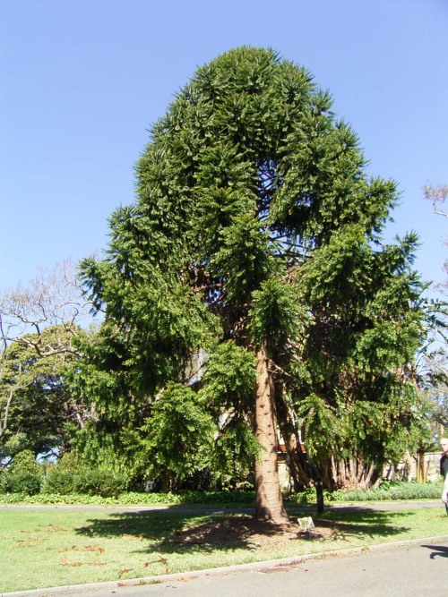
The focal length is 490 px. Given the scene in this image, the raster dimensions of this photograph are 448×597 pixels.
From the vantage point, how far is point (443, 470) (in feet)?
28.8

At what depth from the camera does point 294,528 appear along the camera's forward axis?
11.2 metres

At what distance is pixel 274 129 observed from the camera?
12.5m

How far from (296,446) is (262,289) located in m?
12.5

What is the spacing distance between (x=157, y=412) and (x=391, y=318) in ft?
18.0

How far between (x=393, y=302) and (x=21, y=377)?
26.6 metres

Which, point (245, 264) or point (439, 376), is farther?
point (439, 376)

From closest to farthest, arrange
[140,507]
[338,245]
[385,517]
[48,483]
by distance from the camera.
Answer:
[338,245] → [385,517] → [140,507] → [48,483]

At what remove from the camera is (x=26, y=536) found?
12031 millimetres

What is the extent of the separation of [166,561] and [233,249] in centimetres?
593

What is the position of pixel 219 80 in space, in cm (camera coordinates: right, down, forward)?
(-11, -588, 1326)

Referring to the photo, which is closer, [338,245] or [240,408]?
[338,245]

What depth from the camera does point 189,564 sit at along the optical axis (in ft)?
27.1

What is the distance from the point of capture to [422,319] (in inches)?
405

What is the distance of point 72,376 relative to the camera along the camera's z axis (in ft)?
35.5

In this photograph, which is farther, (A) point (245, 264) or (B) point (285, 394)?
(B) point (285, 394)

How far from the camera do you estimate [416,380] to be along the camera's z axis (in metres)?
13.3

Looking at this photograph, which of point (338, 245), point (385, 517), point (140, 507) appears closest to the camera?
point (338, 245)

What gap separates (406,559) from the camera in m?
8.62

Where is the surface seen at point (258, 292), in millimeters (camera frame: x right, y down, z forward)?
(668, -121, 9539)

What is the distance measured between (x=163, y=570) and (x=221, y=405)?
3254 millimetres

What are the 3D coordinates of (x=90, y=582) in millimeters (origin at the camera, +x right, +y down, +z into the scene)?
(-1947, 4156, 7207)

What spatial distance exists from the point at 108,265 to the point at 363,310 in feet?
19.4
